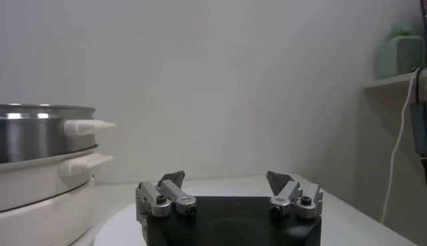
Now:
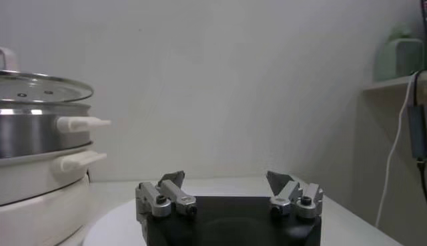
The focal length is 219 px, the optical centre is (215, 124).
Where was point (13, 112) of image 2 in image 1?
[20, 116]
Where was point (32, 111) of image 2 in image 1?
[39, 115]
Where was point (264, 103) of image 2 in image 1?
[266, 103]
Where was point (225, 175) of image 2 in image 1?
[229, 175]
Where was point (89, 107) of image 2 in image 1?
[93, 110]
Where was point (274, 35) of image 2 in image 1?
[275, 35]
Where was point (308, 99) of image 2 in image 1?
[310, 98]
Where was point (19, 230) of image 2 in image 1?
[28, 233]
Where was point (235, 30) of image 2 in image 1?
[236, 31]
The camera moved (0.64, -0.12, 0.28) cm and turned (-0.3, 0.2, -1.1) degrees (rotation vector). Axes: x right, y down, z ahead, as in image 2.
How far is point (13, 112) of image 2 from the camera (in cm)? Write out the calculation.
Match in image 1: (20, 116)
Lens distortion: small
Corrected for the turn = (20, 116) rotated by (0.3, -0.2, 1.1) degrees = (19, 111)
Disparity in x = 19 - 13 = 6 px, too small to triangulate
Depth ≈ 27.4 cm
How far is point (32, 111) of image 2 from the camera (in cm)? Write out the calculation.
Match in image 1: (39, 115)
Lens distortion: small
Corrected for the turn = (39, 115) rotated by (0.3, -0.2, 1.1) degrees = (38, 110)
Disparity in x = 38 - 32 = 6 px, too small to triangulate
Depth ≈ 29.1 cm
